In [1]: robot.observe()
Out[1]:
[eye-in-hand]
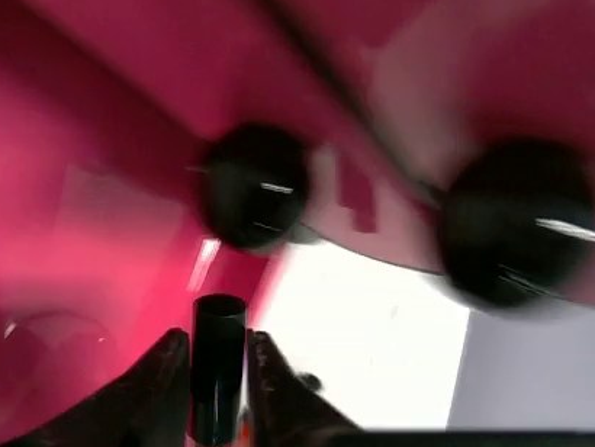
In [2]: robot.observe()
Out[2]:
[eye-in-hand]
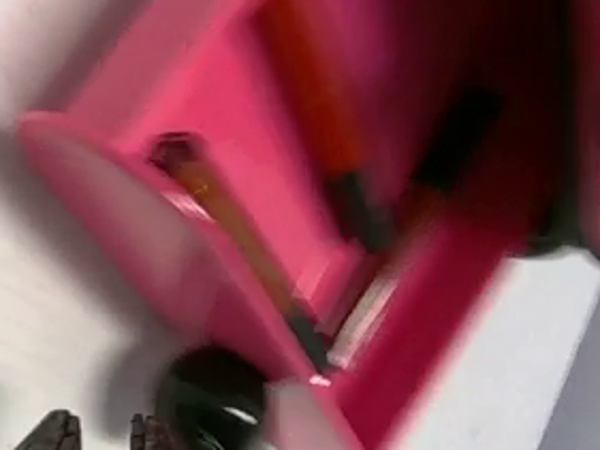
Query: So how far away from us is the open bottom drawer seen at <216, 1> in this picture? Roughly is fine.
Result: 6in.
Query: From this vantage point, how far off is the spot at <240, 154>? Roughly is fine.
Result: 9in.
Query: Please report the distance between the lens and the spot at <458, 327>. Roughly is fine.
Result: 11in.
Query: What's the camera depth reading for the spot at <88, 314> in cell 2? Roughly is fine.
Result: 8in.
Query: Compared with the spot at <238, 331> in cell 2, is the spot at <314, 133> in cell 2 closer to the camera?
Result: No.
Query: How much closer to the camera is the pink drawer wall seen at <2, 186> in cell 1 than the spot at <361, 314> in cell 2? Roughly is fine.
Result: 5in.
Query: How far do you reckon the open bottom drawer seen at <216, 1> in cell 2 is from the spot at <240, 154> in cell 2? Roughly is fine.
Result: 3in.
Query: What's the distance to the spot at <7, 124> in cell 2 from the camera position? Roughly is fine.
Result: 6in.
